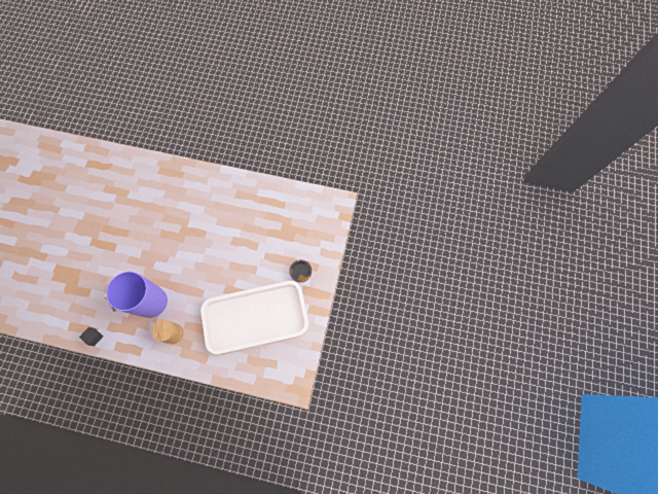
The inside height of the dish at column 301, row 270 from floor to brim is 0.6 in.
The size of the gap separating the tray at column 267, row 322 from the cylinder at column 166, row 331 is 2.1 in.
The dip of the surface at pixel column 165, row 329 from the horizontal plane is 0°.
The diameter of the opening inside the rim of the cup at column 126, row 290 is 3.1 in.
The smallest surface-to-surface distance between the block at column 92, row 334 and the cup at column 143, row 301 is 3.4 in.
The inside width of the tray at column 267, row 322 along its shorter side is 4.3 in.
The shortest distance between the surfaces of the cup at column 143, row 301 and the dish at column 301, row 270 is 11.3 in.
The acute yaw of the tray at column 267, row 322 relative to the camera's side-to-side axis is 13°.
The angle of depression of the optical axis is 73°.
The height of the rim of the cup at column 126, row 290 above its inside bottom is 5.0 in.
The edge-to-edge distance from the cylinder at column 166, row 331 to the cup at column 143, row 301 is 1.2 in.
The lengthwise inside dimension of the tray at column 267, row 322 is 8.4 in.
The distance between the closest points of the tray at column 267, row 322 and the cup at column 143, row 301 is 3.5 in.
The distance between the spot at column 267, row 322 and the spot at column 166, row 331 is 8.5 in.
